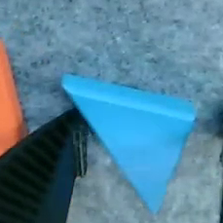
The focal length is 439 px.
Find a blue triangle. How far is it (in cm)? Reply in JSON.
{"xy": [133, 123], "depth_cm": 10.8}
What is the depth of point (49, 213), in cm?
9.7
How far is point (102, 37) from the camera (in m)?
0.108
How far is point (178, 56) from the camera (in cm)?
11.0
